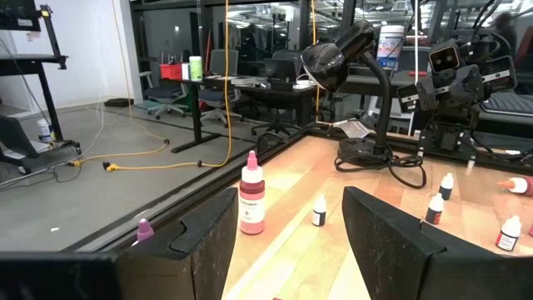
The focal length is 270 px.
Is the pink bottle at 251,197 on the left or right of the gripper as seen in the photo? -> Left
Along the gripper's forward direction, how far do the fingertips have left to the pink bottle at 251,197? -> 22.2 centimetres
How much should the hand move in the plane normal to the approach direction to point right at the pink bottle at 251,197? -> Left: 3.4 centimetres and down: 12.4 centimetres
